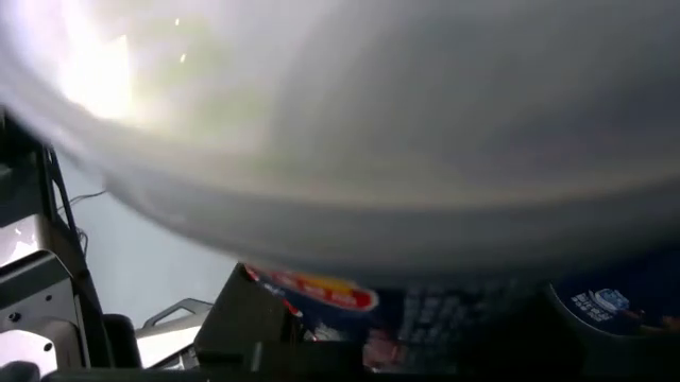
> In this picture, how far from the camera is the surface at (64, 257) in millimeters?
369
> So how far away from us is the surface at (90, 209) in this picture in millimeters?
1345
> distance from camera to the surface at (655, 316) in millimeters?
144
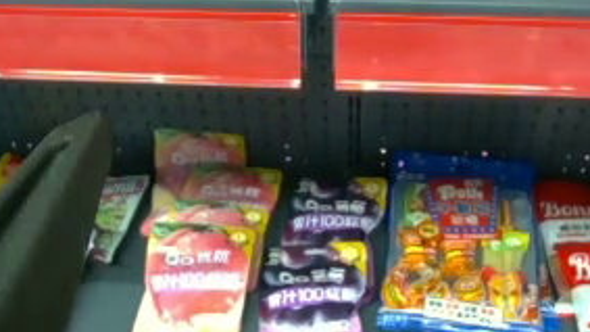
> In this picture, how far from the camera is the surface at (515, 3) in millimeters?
342
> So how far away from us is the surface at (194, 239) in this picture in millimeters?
719
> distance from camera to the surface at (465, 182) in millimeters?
753
